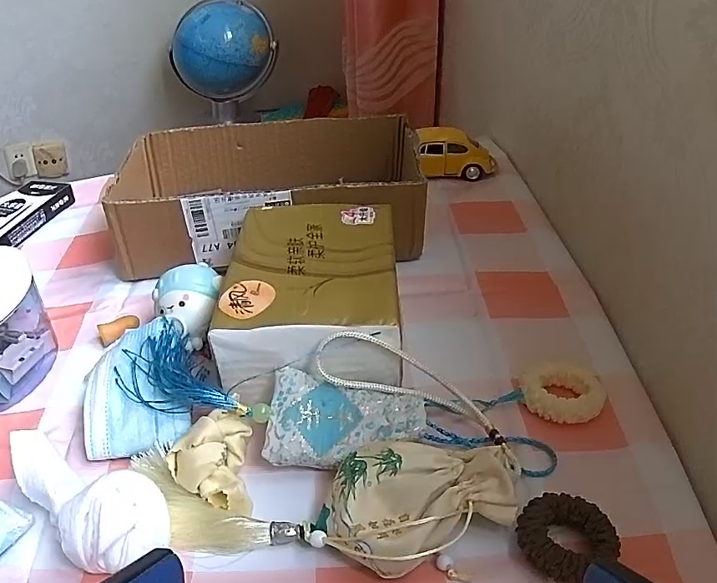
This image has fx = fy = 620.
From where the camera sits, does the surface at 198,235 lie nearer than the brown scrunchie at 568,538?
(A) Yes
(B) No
(B) No
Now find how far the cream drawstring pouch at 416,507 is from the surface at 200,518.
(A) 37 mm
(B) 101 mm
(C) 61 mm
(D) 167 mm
(B) 101 mm
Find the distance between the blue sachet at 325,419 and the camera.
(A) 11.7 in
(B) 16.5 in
(A) 11.7 in
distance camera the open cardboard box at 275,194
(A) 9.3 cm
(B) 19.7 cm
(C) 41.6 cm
(C) 41.6 cm
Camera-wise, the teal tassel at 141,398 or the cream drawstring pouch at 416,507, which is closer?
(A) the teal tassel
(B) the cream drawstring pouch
(B) the cream drawstring pouch
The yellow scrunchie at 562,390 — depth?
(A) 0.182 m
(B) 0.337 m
(B) 0.337 m
